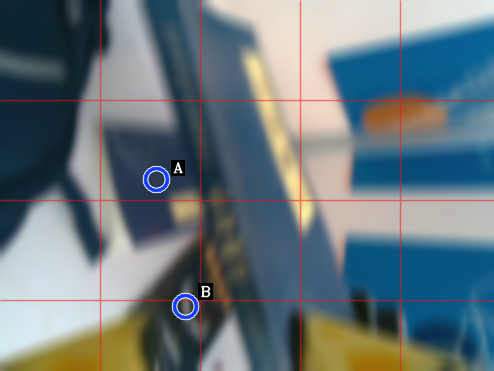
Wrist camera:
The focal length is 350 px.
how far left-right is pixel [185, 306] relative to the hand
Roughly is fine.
left by 5 cm
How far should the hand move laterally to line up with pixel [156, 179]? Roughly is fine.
left by 7 cm
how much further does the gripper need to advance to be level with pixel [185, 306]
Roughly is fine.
28 cm
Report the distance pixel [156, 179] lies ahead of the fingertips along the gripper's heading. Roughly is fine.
30 cm
